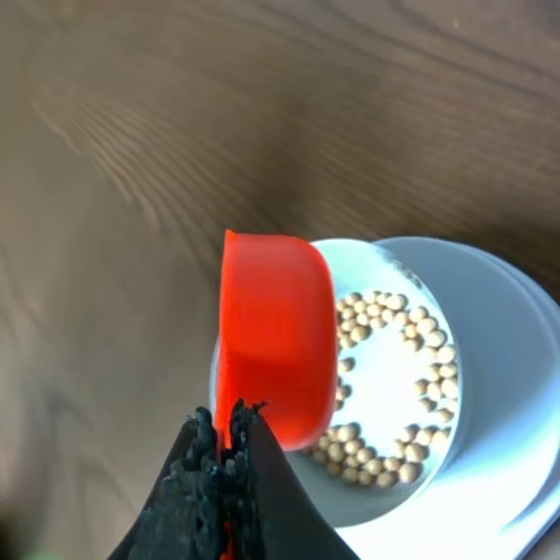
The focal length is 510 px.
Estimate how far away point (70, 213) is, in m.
0.609
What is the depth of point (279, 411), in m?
0.118
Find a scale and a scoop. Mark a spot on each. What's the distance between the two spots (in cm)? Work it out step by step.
Scale: at (492, 503), depth ≈ 19.5 cm
Scoop: at (279, 305), depth ≈ 12.3 cm
Difference across the image ≈ 12.3 cm
Depth difference = 19.5 - 12.3 = 7.2 cm
Straight-line distance = sqrt(difference across the image^2 + depth difference^2) = sqrt(12.3^2 + 7.2^2) = 14.3 cm
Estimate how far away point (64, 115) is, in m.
0.706
